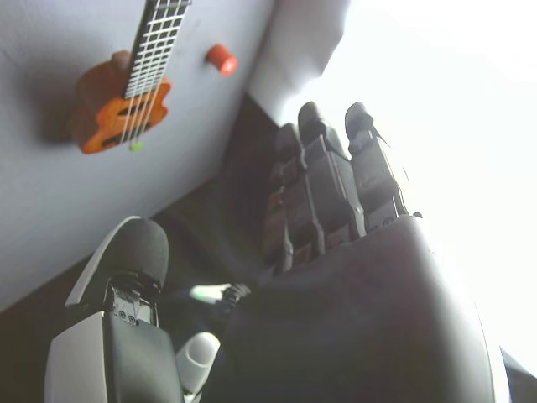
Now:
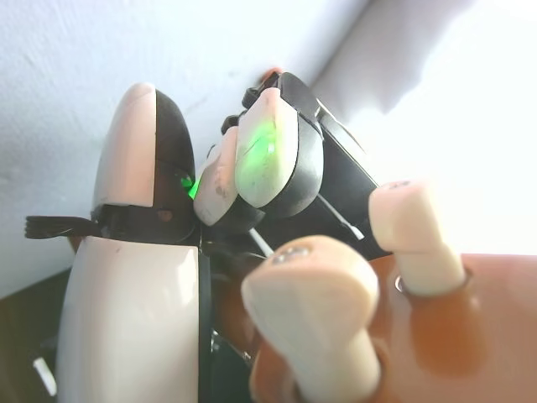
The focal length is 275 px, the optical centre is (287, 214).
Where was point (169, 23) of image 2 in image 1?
[118, 12]
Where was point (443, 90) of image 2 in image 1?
[364, 40]
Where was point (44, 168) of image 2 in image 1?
[31, 160]
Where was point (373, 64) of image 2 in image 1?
[304, 29]
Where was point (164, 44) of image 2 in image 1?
[118, 32]
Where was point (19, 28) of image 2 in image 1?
out of view
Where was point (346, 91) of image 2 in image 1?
[287, 58]
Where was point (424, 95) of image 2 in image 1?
[350, 48]
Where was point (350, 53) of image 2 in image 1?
[282, 23]
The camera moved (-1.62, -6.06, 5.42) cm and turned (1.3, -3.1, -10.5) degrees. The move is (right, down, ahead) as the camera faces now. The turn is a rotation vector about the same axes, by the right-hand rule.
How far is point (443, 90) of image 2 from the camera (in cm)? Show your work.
In image 1: (364, 40)
Lens distortion: small
With the camera's turn undone = (364, 40) rotated by (-1.3, 3.1, 10.5) degrees = (409, 64)
Parallax in x = 409 - 443 = -34 px
Pixels from centre = 409 - 287 = 122 px
Depth = (focal length · move right - pixels from centre · move ahead) / parallax = (275 · (-1.62) - 122 · 5.42) / (-34) = (-445.5 - 661.24) / (-34) = -1106.74 / (-34) = 32.6 cm
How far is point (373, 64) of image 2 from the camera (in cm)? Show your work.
In image 1: (304, 29)
Lens distortion: small
With the camera's turn undone = (304, 29) rotated by (-1.3, 3.1, 10.5) degrees = (351, 44)
Parallax in x = 351 - 373 = -22 px
Pixels from centre = 351 - 287 = 64 px
Depth = (focal length · move right - pixels from centre · move ahead) / parallax = (275 · (-1.62) - 64 · 5.42) / (-22) = (-445.5 - 346.88) / (-22) = -792.38 / (-22) = 36.0 cm
